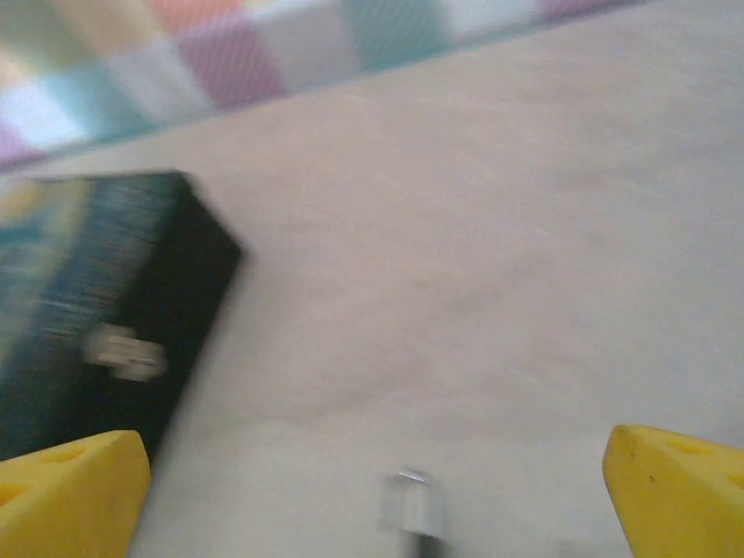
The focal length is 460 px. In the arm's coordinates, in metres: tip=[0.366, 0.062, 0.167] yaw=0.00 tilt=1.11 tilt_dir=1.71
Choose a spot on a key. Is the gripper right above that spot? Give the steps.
Key: at (410, 506)
Going straight down, the gripper lands at: (464, 540)
Gap right in the picture ≈ -0.024 m
Gap up in the picture ≈ 0.016 m
Picture right, in the arm's axes = (cos(yaw), sin(yaw)) = (cos(0.00), sin(0.00)) = (1.000, 0.000)
Picture up, in the arm's axes = (-sin(yaw), cos(yaw)) = (0.000, 1.000)
Move = gap right · picture right + gap up · picture up = -0.024 · (1.000, 0.000) + 0.016 · (0.000, 1.000) = (-0.024, 0.016) m
Target = tip + move = (0.366, 0.062) + (-0.024, 0.016) = (0.342, 0.078) m
Length of the move = √((-0.024)² + 0.016²) = 0.029 m
Lined up (within 0.02 m)? 0.029 ≥ 0.02, so no
